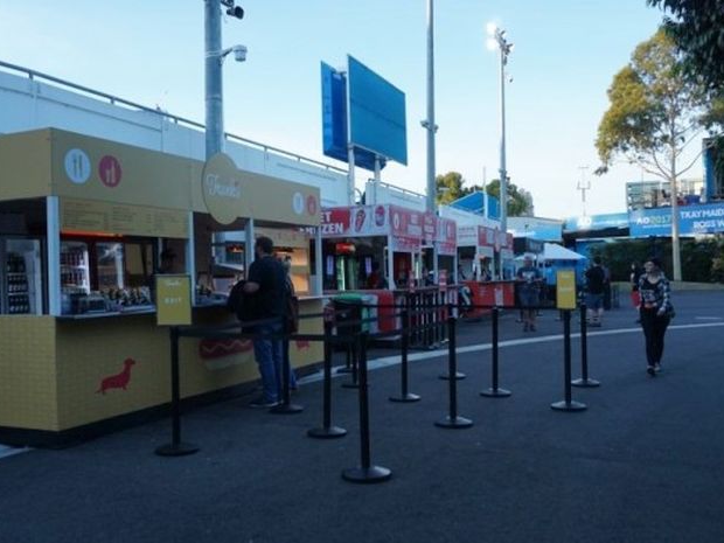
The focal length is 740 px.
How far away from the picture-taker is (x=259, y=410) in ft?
28.7

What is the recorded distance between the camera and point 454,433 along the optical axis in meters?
7.44

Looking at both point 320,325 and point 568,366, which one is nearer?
point 568,366

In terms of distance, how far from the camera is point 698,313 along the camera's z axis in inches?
935

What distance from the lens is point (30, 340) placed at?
278 inches

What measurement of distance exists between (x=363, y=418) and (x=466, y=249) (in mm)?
22669

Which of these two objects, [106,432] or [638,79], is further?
[638,79]

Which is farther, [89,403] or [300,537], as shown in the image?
[89,403]

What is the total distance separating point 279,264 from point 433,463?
3579 mm

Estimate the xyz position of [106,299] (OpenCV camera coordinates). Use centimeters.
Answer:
(-280, 31, 801)

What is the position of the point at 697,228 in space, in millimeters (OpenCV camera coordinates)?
(21523, -2772, 47746)

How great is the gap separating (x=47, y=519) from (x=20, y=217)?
257 inches

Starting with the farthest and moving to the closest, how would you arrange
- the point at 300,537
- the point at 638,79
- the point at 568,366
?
the point at 638,79
the point at 568,366
the point at 300,537

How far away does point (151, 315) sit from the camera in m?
8.28

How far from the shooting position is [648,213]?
50037 mm

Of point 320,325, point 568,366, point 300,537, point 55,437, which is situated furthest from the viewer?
point 320,325

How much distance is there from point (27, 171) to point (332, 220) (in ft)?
32.7

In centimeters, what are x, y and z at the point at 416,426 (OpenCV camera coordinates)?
(57, 164, 777)

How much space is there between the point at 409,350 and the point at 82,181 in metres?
8.68

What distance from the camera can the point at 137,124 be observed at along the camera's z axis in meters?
14.6

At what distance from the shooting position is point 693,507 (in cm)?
516

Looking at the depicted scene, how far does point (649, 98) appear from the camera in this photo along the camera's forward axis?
136 ft

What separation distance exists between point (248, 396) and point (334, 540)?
17.5ft
